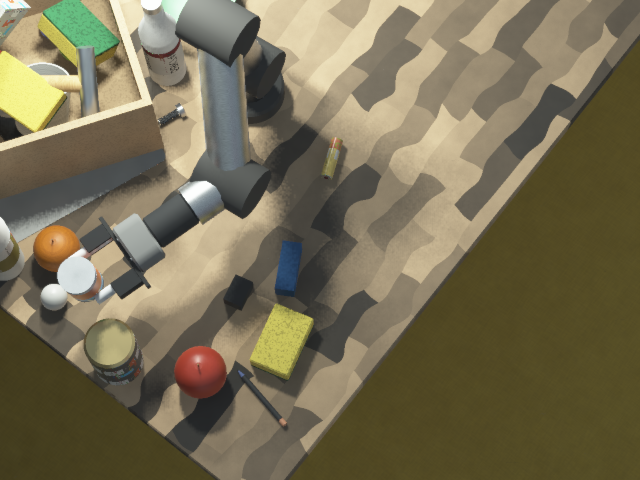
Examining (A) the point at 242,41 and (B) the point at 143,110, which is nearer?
(A) the point at 242,41

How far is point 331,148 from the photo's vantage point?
2458mm

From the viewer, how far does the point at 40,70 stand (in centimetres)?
244.4

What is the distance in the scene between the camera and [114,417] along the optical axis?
3150mm

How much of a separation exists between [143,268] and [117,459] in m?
0.968

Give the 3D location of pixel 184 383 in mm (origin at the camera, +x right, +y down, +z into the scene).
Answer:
(-196, 207, 2298)

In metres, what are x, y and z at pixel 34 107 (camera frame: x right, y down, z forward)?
(-0.421, -0.195, 2.347)

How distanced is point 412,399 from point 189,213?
1038 millimetres

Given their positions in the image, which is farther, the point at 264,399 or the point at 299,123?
the point at 299,123

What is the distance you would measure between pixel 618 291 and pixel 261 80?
45.61 inches

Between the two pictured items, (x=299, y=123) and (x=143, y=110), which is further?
(x=299, y=123)

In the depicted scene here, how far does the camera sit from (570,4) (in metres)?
2.552

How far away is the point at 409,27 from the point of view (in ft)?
8.342

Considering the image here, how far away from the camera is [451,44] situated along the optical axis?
2.532 metres

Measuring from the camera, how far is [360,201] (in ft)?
8.029

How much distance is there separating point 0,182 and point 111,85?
0.247 meters

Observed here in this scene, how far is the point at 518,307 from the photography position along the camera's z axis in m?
3.213
